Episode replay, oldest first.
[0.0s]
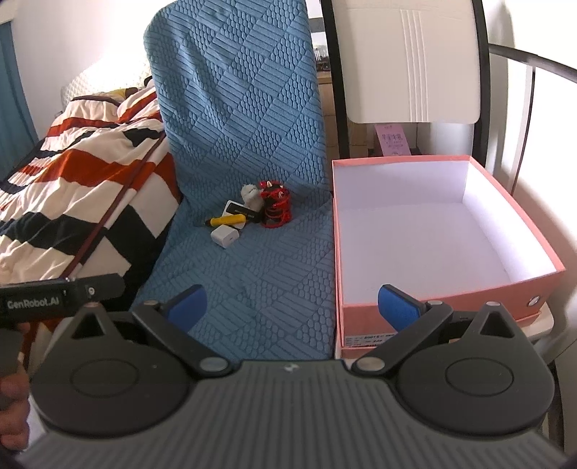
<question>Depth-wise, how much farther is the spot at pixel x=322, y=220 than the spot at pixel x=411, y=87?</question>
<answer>Roughly 14.2 cm.</answer>
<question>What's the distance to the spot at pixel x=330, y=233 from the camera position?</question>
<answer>About 52.6 cm from the camera.</answer>
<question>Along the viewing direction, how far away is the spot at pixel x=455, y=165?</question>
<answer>Estimated at 46.6 cm.</answer>
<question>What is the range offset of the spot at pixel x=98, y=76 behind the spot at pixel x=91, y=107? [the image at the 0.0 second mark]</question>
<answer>The spot at pixel x=98, y=76 is 25.3 cm farther back.</answer>
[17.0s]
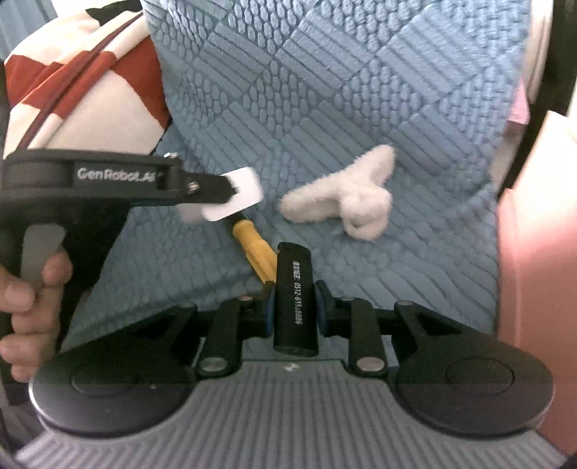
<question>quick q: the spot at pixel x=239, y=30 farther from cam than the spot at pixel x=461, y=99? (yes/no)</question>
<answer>yes</answer>
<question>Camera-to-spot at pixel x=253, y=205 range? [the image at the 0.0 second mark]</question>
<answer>Looks like 57.0 cm.</answer>
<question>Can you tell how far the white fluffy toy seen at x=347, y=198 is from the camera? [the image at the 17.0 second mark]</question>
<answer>Estimated at 20.3 cm.</answer>
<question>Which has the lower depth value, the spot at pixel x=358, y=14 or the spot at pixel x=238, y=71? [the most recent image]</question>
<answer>The spot at pixel x=358, y=14, by the look of it.</answer>
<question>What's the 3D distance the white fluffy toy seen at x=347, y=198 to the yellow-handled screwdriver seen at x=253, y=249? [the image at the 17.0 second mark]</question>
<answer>It comes to 8.3 cm.</answer>
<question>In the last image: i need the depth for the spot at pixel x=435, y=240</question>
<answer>Roughly 19.8 cm.</answer>
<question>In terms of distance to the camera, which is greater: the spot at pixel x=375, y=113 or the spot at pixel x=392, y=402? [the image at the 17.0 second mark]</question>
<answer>The more distant is the spot at pixel x=375, y=113.</answer>
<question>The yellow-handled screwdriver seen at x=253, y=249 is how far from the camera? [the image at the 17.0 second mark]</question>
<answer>It's 20.7 cm away.</answer>
